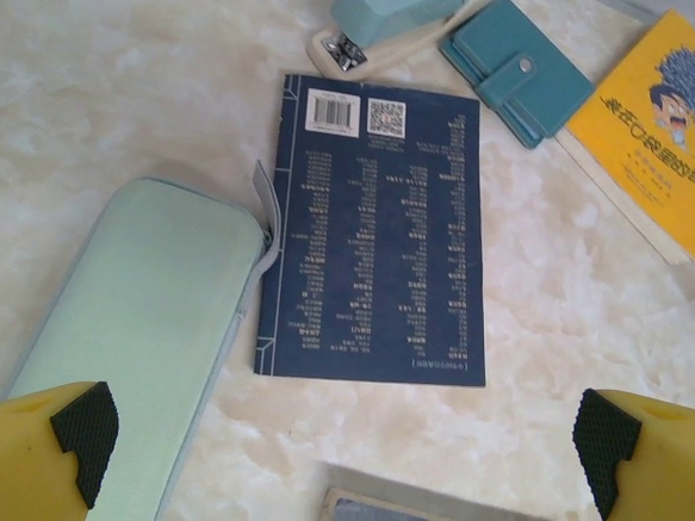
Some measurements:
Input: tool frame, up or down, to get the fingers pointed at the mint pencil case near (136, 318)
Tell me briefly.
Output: It's down in the gripper's frame.
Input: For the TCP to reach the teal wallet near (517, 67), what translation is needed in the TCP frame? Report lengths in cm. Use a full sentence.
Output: In gripper coordinates, the offset from the fingertips to the teal wallet near (517, 67) is 12.6 centimeters to the right, 3.5 centimeters up and 29.5 centimeters forward.
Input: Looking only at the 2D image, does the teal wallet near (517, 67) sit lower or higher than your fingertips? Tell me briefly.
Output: The teal wallet near (517, 67) is higher in the 2D image.
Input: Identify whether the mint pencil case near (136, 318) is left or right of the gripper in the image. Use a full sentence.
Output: Relative to the gripper, the mint pencil case near (136, 318) is on the left.
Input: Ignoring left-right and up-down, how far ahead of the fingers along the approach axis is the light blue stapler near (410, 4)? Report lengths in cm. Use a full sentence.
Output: Looking down the gripper's axis, the fingertips are behind the light blue stapler near (410, 4) by 23.4 centimeters.
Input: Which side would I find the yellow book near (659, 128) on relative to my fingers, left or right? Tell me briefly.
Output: The yellow book near (659, 128) lies to the gripper's right.
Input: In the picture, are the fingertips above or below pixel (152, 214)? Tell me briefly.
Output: The fingertips appear below pixel (152, 214) in the picture.
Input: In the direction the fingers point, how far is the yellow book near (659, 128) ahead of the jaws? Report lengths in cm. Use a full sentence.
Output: Along where the gripper points, the separation between its tips and the yellow book near (659, 128) is 31.3 centimeters.
